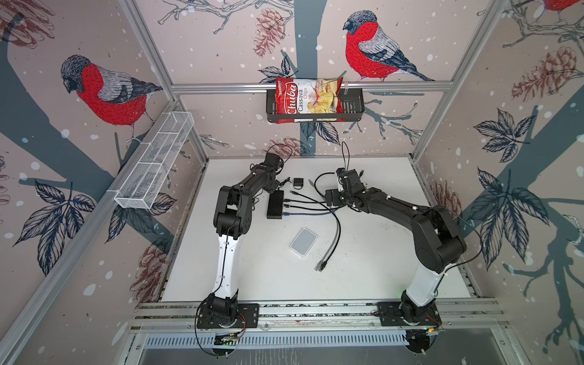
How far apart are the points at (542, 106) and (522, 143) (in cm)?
10.9
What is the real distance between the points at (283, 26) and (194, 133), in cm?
67.4
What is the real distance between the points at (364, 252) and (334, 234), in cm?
13.7
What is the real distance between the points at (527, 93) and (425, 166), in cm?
59.5
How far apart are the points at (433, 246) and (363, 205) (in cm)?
23.7
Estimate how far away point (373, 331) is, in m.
0.717
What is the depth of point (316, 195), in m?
1.075
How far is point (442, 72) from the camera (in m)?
0.929
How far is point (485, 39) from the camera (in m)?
0.810
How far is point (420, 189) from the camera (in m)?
1.109
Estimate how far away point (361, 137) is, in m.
1.219
